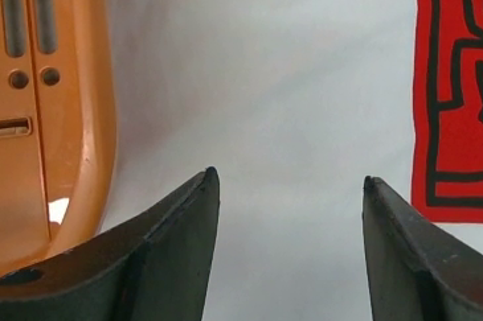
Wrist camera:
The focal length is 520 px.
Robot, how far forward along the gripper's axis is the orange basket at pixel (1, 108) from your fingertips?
9.7 cm.
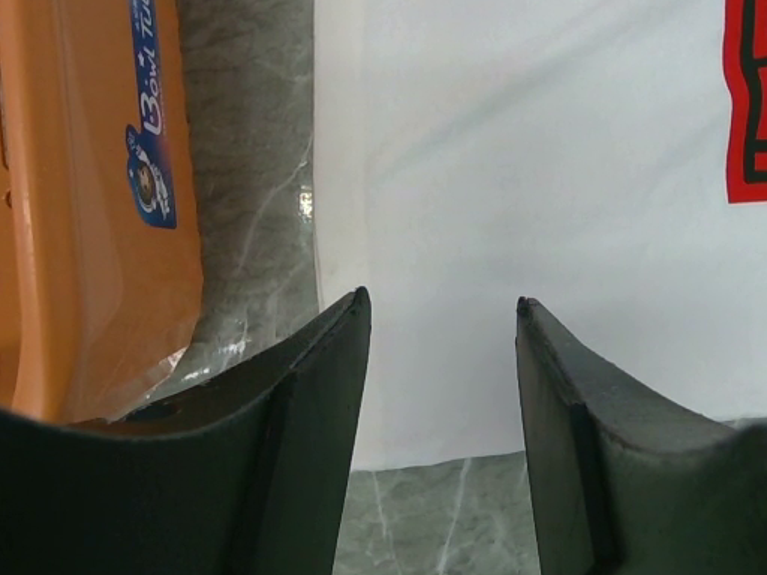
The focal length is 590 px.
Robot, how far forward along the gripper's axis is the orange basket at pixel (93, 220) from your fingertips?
2.9 cm.
